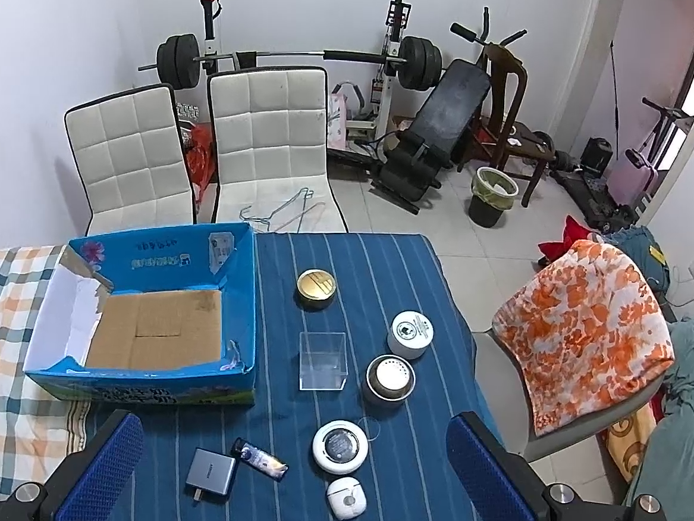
Someone named the side of the dark jar located at (391,378) that the grey charger located at (210,472) is on and got it wrong. Which side did they name, right or left? right
Cropping away the lower part of the picture bit by bit, which of the white round jar located at (410,333) or the small lighter located at (260,458) is the last to remain? the white round jar
From the camera's view, is it untrue that the dark jar located at (391,378) is not to the right of the grey charger located at (210,472)? yes
